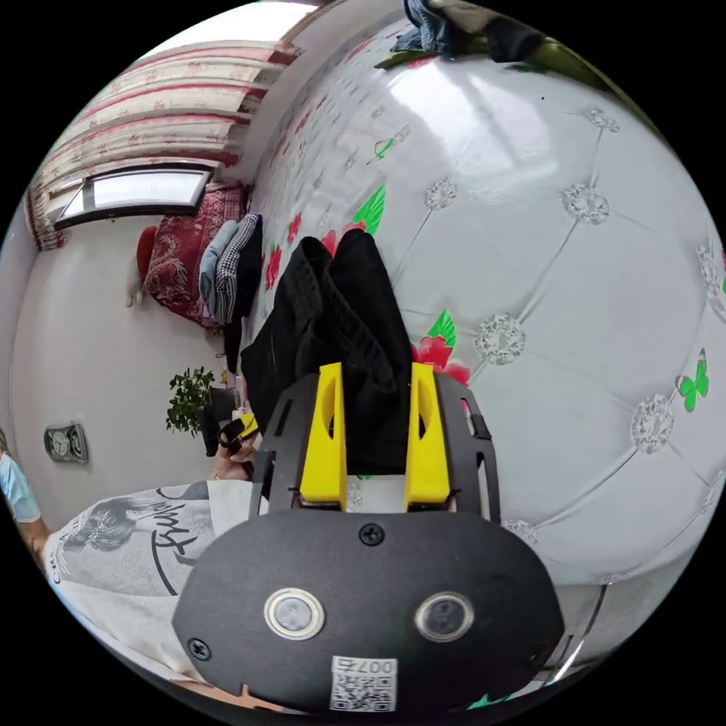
How far away does point [328, 221] sit from the point where this was shot? Reply in plain English.
Somewhere near 29.1 centimetres.
point [404, 345] vs point [210, 398], which is further away
Reply in plain English.
Point [210, 398], it's more distant.
What's the distance to point [194, 358] from the camera position? Reply in plain English.
I'd estimate 130.8 centimetres.
What's the distance to point [522, 259] from the camera position? Reply in plain English.
It's 10.4 centimetres away.
how far away is point [241, 274] from the camera in this shot
Reply in plain English.
The camera is 61.4 centimetres from point [241, 274].
point [414, 346] further than 8 centimetres from cam
True or false?
True.
